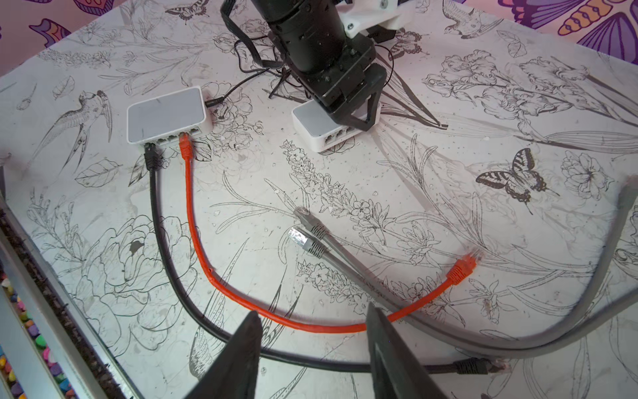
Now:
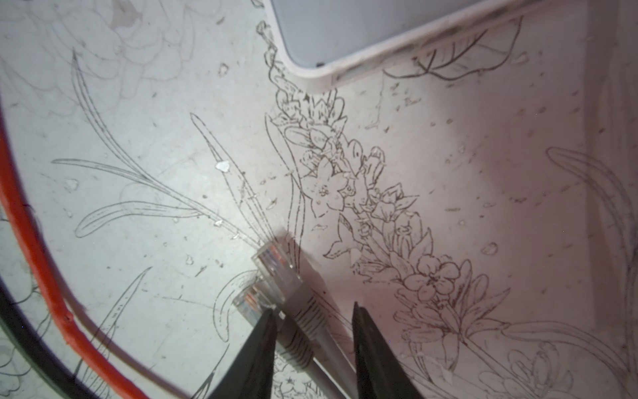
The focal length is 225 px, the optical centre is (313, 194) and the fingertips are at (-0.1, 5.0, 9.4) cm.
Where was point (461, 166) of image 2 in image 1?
[354, 172]
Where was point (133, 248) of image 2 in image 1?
[241, 231]
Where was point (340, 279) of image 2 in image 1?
[327, 219]
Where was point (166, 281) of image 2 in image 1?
[256, 242]
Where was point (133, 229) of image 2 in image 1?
[241, 223]
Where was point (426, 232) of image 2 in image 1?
[352, 194]
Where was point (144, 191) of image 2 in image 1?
[246, 207]
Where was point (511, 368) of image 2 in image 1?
[407, 236]
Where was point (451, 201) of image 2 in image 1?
[355, 182]
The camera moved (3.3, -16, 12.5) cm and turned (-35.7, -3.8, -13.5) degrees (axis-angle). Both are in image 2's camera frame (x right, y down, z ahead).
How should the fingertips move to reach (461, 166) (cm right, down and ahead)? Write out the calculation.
In image 1: (354, 172)
Lens distortion: small
Without the rotation = (354, 172) rotated by (35.7, 3.8, 13.5) degrees = (411, 14)
Parallax in y = 14 - 166 = -152 px
Pixels from centre = 14 - 194 = -180 px
Depth = (focal length · move down - pixels from centre · move ahead) / parallax = (225 · (-16) - (-180) · 12.5) / (-152) = (-3600 - (-2250)) / (-152) = -1350 / (-152) = 8.9 cm
Right of the camera = (x - centre x) · depth / focal length = (461 - 313) · 8.9 / 225 = 5.9 cm
Down from the camera = (y - centre y) · depth / focal length = (166 - 194) · 8.9 / 225 = -1.1 cm
From the fingertips = (right, down, depth) - fingertips = (5.9, -1.1, 8.9) - (-0.1, 5.0, 9.4) = (6.0, -6.1, -0.5) cm
Would the fingertips close on that exact spot? no
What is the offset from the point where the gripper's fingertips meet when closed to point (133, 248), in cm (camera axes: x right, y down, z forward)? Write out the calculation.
In image 1: (241, 231)
Lens distortion: small
Without the rotation = (241, 231) rotated by (35.7, 3.8, 13.5) degrees = (260, 65)
Parallax in y = 65 - 248 = -183 px
Pixels from centre = 65 - 194 = -129 px
Depth = (focal length · move down - pixels from centre · move ahead) / parallax = (225 · (-16) - (-129) · 12.5) / (-183) = (-3600 - (-1612.5)) / (-183) = -1987.5 / (-183) = 10.9 cm
Right of the camera = (x - centre x) · depth / focal length = (133 - 313) · 10.9 / 225 = -8.7 cm
Down from the camera = (y - centre y) · depth / focal length = (248 - 194) · 10.9 / 225 = 2.6 cm
From the fingertips = (right, down, depth) - fingertips = (-8.7, 2.6, 10.9) - (-0.1, 5.0, 9.4) = (-8.6, -2.4, 1.5) cm
Would the fingertips close on that exact spot? no
